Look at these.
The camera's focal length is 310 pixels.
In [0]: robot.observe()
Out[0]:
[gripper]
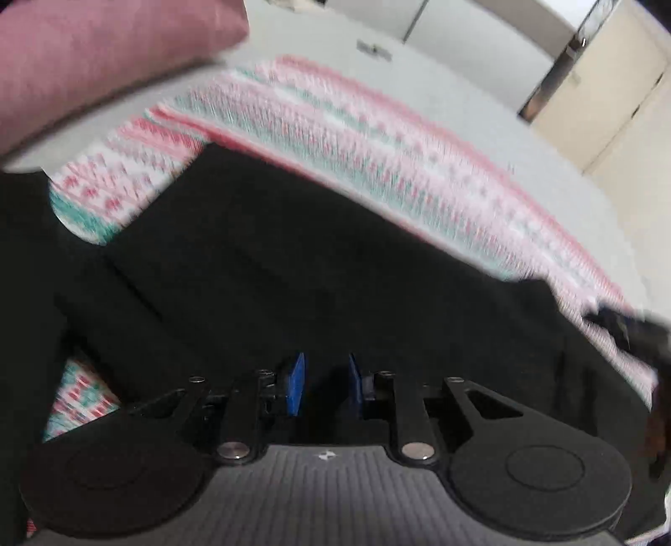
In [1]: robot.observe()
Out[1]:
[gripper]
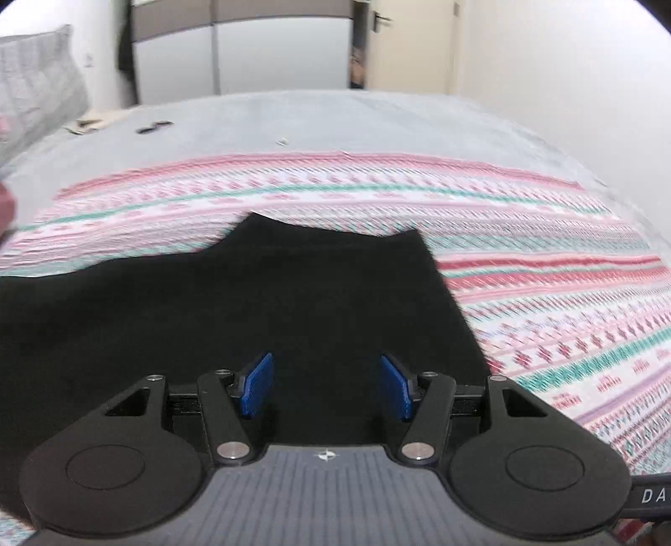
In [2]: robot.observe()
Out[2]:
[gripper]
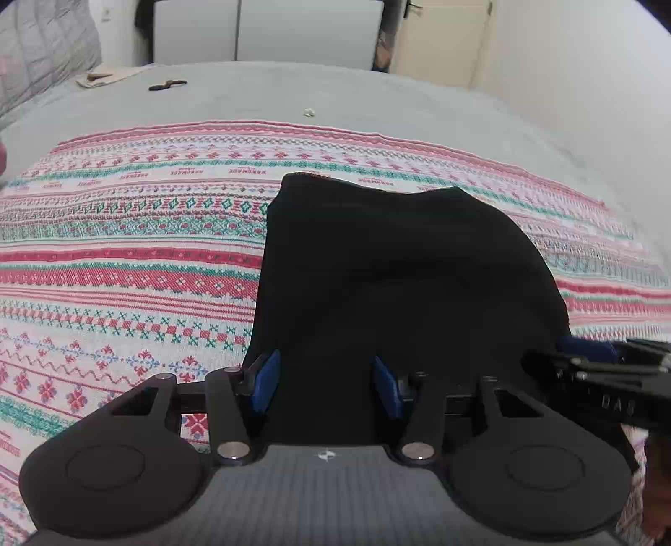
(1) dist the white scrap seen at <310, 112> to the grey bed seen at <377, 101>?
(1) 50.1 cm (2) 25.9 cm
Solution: (2)
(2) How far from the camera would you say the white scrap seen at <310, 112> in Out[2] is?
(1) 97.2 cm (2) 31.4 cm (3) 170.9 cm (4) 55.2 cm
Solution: (4)
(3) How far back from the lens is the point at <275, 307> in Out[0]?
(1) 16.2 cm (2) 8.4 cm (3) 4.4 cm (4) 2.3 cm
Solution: (1)
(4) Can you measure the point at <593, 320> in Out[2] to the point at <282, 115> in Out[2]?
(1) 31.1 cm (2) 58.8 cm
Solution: (2)
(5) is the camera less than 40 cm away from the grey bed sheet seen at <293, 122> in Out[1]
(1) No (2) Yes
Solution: (1)
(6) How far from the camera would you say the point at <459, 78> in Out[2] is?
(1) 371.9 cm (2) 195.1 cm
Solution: (2)
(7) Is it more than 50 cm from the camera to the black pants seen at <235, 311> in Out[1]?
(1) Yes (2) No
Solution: (2)
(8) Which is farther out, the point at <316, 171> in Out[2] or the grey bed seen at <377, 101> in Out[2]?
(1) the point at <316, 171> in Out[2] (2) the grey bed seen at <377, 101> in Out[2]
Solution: (2)
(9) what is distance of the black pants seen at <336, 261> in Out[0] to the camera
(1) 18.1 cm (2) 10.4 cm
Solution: (1)
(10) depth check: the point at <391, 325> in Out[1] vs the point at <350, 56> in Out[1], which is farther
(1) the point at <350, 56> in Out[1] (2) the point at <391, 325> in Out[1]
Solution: (1)
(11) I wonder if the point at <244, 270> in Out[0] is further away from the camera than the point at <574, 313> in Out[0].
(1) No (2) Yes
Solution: (1)
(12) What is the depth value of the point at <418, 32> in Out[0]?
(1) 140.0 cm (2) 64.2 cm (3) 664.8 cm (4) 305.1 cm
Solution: (1)
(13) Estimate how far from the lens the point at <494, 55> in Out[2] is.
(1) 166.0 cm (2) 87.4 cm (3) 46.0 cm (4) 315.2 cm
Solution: (1)
